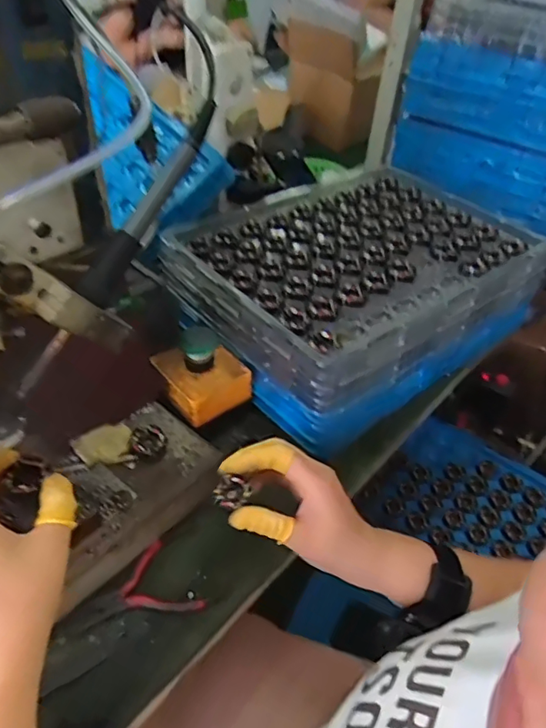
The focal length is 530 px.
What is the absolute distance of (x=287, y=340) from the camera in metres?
0.477

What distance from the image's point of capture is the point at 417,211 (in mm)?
672

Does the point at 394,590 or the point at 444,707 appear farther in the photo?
the point at 394,590

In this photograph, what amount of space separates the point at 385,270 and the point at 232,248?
16.6 centimetres

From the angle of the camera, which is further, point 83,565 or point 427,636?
point 83,565

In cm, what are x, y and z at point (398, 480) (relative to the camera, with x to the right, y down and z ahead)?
(19.3, 17.9, 81.1)

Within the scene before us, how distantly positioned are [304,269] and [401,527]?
410 millimetres

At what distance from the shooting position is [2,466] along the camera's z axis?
0.343 m

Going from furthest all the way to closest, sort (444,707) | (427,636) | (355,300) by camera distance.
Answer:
(355,300), (427,636), (444,707)

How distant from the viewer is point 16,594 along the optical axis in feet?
0.893

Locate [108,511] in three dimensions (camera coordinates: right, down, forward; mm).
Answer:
(-125, 112, 399)

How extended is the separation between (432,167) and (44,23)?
764 mm

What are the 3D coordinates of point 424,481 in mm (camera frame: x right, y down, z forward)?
(233, 182, 813)

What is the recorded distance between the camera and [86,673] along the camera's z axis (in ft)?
1.219

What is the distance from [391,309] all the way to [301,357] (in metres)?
0.129

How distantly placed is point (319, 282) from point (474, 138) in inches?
19.58

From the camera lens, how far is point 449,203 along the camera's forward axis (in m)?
0.682

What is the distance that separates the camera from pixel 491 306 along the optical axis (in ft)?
1.929

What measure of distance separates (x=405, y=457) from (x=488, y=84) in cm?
57.7

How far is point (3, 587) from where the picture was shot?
27.2 cm

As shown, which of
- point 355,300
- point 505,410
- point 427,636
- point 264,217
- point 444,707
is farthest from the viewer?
point 505,410

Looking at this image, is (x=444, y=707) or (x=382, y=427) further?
(x=382, y=427)

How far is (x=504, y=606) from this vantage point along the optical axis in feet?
1.054
